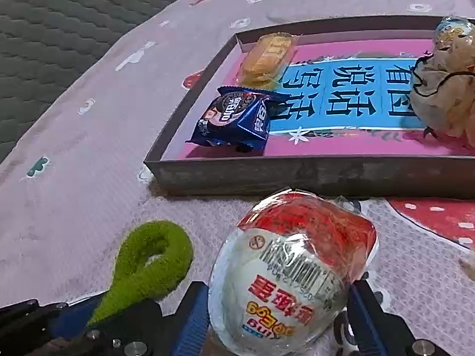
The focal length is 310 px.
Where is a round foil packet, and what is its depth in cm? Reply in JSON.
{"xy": [284, 270], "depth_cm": 10.0}
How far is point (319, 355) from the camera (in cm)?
13.0
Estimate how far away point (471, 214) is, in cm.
15.9
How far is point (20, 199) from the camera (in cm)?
27.8
